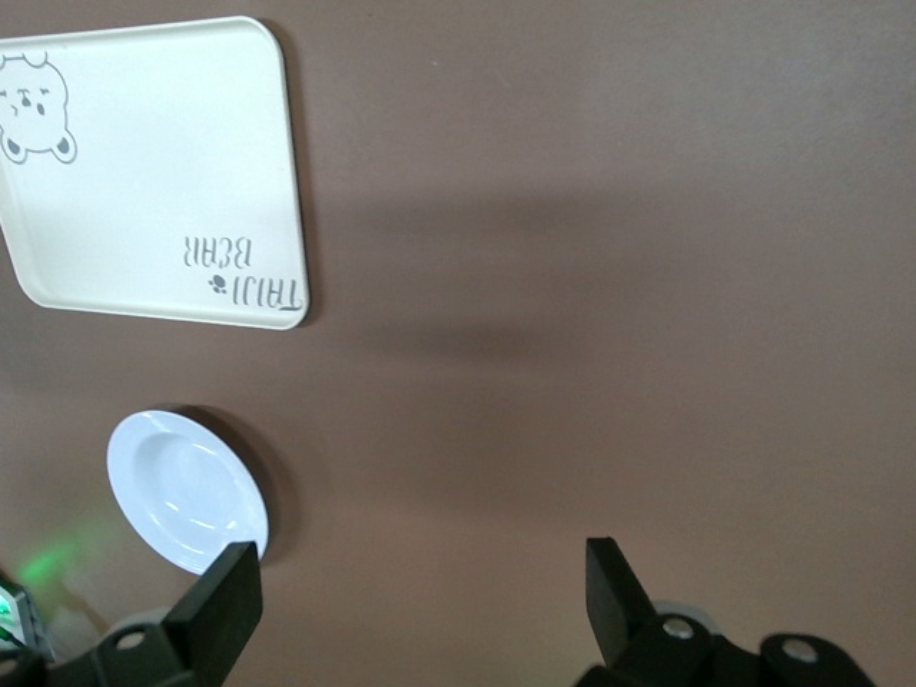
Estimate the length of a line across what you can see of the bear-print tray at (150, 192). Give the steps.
True span ~ 26.9 cm
Edge pixels: (132, 28), (160, 316)
Span in pixels = sqrt((160 - 132)**2 + (316 - 28)**2) = 289 px
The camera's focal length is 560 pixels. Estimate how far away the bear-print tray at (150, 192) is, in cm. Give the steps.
Depth = focal length * true span / span in pixels = 560 * 26.9 / 289 = 52.1 cm
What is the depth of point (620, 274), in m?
0.422
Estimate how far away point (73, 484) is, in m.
0.740
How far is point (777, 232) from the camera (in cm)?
37.9
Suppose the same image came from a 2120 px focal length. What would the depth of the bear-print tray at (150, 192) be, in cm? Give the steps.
Depth = focal length * true span / span in pixels = 2120 * 26.9 / 289 = 197.3 cm
